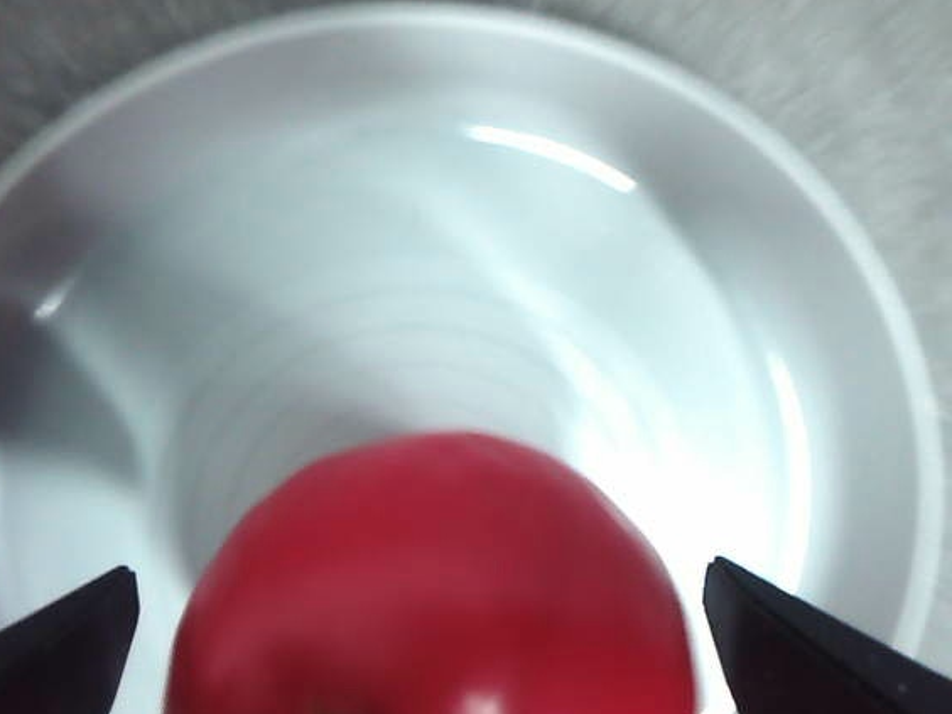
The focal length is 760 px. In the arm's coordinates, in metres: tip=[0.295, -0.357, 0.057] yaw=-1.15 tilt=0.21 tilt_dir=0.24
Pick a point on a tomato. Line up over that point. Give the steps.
Tomato: pixel (429, 627)
Going straight down, the gripper lands at: (430, 583)
Error right in the picture ≈ -0.001 m
Error up in the picture ≈ 0.007 m, ignoring height (the point only appears below the landing spot because of the viewpoint)
Picture right, in the arm's axes = (cos(yaw), sin(yaw)) = (cos(-1.15), sin(-1.15)) = (0.408, -0.913)
Picture up, in the arm's axes = (-sin(yaw), cos(yaw)) = (0.913, 0.408)
Move = error right × picture right + error up × picture up = -0.001 × (0.408, -0.913) + 0.007 × (0.913, 0.408) = (0.006, 0.004) m
Goal = tip + move = (0.295, -0.357) + (0.006, 0.004) = (0.301, -0.353) m
Length of the move = √(0.006² + 0.004²) = 0.007 m
Already lined up (within 0.02 m)? 0.007 < 0.02, so yes
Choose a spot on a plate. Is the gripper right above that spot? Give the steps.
Plate: pixel (817, 281)
Going straight down, the gripper lands at: (430, 583)
Error right in the picture ≈ 0.068 m
Error up in the picture ≈ 0.047 m
Picture right, in the arm's axes = (cos(yaw), sin(yaw)) = (cos(-1.15), sin(-1.15)) = (0.408, -0.913)
Picture up, in the arm's axes = (-sin(yaw), cos(yaw)) = (0.913, 0.408)
Move = error right × picture right + error up × picture up = 0.068 × (0.408, -0.913) + 0.047 × (0.913, 0.408) = (0.071, -0.043) m
Goal = tip + move = (0.295, -0.357) + (0.071, -0.043) = (0.366, -0.400) m
Length of the move = √(0.071² + (-0.043)²) = 0.083 m
Lined up (within 0.02 m)? 0.083 ≥ 0.02, so no
